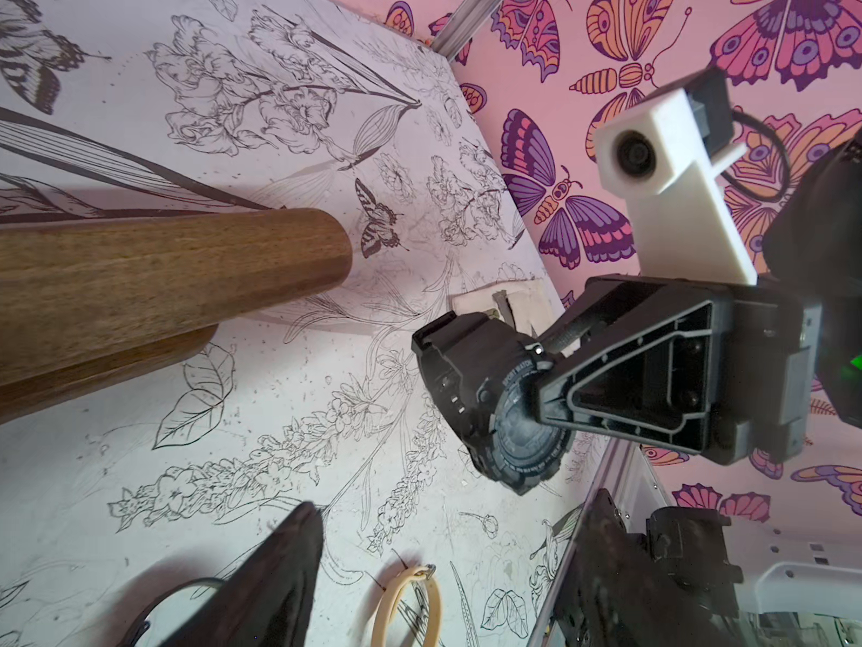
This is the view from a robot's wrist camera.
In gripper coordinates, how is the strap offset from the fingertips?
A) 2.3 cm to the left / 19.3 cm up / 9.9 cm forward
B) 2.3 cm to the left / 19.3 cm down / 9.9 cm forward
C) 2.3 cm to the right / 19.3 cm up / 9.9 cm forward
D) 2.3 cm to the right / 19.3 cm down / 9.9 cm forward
B) 2.3 cm to the left / 19.3 cm down / 9.9 cm forward
